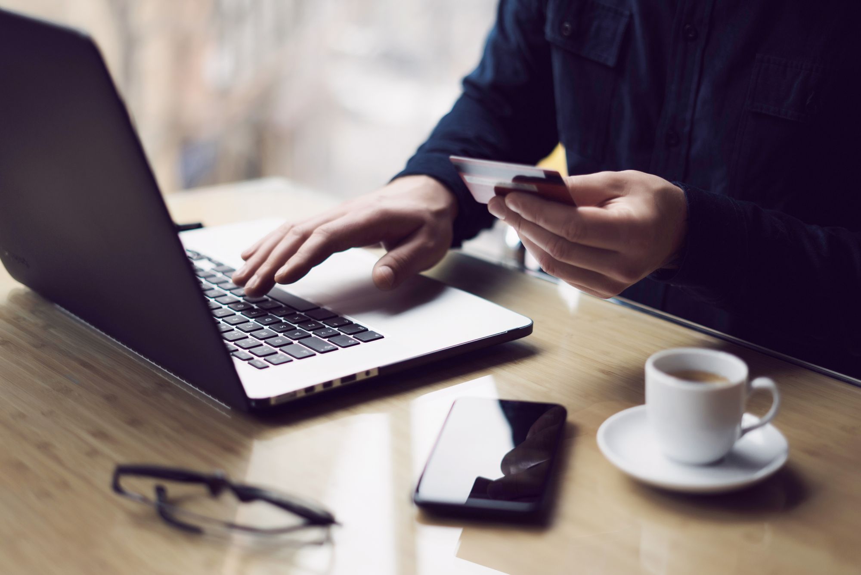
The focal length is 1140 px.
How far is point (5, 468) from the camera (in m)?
0.69
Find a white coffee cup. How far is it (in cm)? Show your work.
Location: (701, 403)
Edge pixels: (645, 403), (778, 403)
Span in the image = 778 − 645 = 133 px
Actual span ≈ 7.7 cm
Depth = focal length × actual span / span in the image = 1140 × 7.7 / 133 = 66.0 cm
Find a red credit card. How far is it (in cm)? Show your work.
Location: (509, 180)
Edge pixels: (454, 168), (567, 188)
Span in the image = √((567 − 454)² + (188 − 168)²) = 115 px
Actual span ≈ 7.6 cm
Depth = focal length × actual span / span in the image = 1140 × 7.6 / 115 = 75.3 cm
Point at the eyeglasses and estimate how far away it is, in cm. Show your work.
Location: (215, 491)
Edge pixels: (113, 482), (337, 523)
Span in the image = √((337 − 113)² + (523 − 482)²) = 228 px
Actual span ≈ 12.9 cm
Depth = focal length × actual span / span in the image = 1140 × 12.9 / 228 = 64.5 cm
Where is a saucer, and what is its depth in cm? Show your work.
Location: (689, 478)
Edge pixels: (597, 445), (782, 466)
Span in the image = √((782 − 597)² + (466 − 445)²) = 186 px
Actual span ≈ 11.1 cm
Depth = focal length × actual span / span in the image = 1140 × 11.1 / 186 = 68.0 cm
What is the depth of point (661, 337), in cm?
90.6
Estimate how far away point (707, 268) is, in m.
0.84
